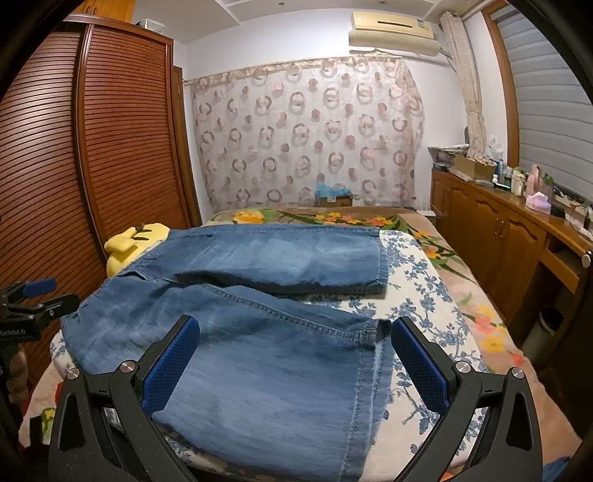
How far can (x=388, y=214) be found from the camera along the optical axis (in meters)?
1.413

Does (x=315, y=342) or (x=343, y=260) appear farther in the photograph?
(x=343, y=260)

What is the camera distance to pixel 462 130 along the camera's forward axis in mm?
1584

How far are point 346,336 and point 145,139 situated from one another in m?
1.314

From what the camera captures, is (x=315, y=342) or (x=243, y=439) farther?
(x=315, y=342)

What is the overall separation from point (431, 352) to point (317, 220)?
52.54 inches

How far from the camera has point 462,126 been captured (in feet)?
5.134

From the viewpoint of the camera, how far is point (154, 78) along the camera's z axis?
34.17 inches

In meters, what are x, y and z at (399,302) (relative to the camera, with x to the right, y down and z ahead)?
(0.150, 0.075, 0.304)

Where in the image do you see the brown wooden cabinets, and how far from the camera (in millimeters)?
(493, 237), 1028 millimeters

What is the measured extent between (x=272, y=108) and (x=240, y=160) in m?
0.592

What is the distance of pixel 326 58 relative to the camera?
1538 mm

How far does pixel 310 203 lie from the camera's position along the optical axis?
2171mm

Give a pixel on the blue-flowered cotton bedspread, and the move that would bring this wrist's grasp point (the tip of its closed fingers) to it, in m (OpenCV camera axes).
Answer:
[423, 297], offset (0.191, 0.033, 0.176)

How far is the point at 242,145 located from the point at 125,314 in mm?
2082

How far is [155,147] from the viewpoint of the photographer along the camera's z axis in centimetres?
103.0

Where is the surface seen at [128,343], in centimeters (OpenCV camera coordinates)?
(-22.4, 12.4, 23.0)

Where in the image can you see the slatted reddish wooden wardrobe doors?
[122, 141]

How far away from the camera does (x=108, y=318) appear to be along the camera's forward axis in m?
0.269

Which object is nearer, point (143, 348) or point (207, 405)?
point (207, 405)
